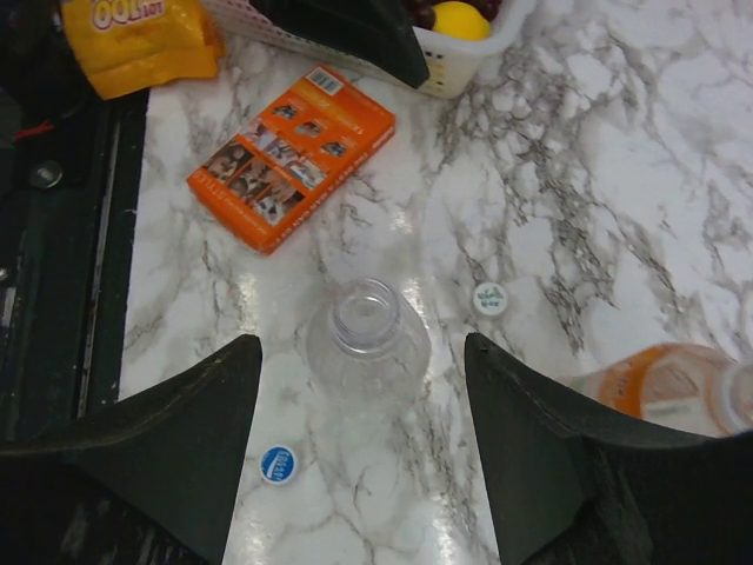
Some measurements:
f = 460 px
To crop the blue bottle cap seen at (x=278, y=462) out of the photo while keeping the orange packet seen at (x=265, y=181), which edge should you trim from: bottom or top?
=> Bottom.
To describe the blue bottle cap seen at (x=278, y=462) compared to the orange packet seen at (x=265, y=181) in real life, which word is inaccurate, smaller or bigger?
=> Bigger.
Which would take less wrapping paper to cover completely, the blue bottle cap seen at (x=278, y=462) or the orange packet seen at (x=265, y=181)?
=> The blue bottle cap.
